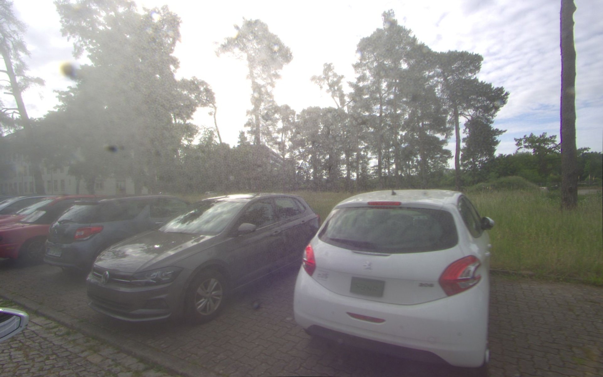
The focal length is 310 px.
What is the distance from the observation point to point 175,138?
32884 mm

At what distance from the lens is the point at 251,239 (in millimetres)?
4347

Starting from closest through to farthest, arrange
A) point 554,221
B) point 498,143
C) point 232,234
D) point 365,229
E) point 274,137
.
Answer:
point 365,229 < point 232,234 < point 554,221 < point 498,143 < point 274,137

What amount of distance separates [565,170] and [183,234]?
14.0 metres

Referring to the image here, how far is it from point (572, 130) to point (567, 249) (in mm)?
8720

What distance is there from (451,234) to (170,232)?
11.1 ft

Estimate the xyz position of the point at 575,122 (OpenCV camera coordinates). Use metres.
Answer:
(10.30, -2.59, 11.60)

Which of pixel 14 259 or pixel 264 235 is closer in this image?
pixel 264 235

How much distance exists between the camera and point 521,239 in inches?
257

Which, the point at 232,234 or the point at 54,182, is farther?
the point at 54,182

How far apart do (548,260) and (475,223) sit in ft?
10.5

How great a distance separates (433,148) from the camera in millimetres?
52156

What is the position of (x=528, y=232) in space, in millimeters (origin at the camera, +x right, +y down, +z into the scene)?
(4956, 804, 6759)

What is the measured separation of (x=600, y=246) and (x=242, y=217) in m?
6.41

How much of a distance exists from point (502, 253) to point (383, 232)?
4.24 m

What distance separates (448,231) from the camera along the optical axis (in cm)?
249

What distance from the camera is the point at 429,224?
2.74 metres

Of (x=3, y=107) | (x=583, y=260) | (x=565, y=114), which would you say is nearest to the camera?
(x=583, y=260)

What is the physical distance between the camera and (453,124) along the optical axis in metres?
39.2

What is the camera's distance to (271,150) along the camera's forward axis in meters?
60.6

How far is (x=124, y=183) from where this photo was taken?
218 ft

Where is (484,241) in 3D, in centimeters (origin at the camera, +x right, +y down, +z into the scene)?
(178, 44, 300)

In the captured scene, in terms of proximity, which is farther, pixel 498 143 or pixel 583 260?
pixel 498 143
